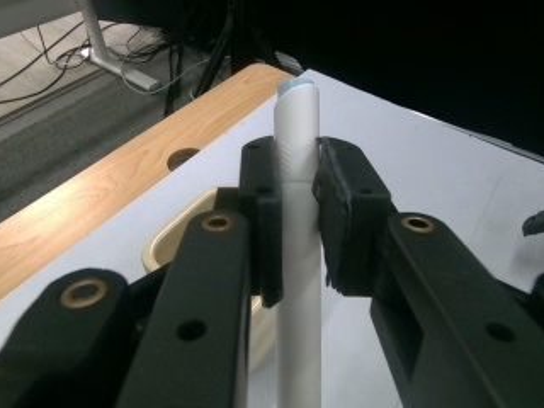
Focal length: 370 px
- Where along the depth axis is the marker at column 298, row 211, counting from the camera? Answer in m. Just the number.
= 0.10
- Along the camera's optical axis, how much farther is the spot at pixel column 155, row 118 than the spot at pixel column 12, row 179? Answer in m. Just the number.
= 0.26
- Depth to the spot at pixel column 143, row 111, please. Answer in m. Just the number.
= 1.54
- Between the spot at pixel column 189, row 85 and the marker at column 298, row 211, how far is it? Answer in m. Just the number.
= 1.68
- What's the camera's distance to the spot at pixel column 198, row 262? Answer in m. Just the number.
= 0.07
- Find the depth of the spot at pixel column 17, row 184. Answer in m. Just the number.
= 1.24
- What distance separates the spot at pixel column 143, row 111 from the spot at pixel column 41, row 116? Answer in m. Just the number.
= 0.40
